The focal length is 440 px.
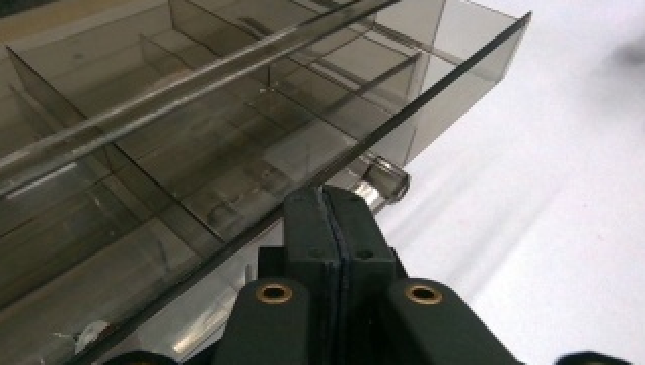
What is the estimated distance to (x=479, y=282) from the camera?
0.693 ft

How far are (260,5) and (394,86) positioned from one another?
0.308 feet

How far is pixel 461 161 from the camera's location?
27.1 centimetres

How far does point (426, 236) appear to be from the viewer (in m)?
0.228

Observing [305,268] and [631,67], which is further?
[631,67]

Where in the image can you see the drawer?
(187, 155)

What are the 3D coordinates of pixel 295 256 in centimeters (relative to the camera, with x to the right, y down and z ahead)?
(-0.5, 1.3, 7.9)

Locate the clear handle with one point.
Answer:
(374, 175)

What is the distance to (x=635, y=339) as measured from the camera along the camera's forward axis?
198mm

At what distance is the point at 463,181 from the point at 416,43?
88 mm

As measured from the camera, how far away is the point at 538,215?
0.244 meters

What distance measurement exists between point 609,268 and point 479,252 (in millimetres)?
62

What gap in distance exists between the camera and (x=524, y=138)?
0.953 feet

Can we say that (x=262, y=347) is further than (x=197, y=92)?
No

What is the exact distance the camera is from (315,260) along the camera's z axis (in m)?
0.079

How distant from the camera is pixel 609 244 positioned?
0.772ft

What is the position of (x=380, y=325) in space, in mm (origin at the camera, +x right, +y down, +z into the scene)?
(10, 25, 77)

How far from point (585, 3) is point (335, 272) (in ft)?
1.573

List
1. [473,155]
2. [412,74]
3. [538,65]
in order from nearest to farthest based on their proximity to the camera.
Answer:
1. [412,74]
2. [473,155]
3. [538,65]
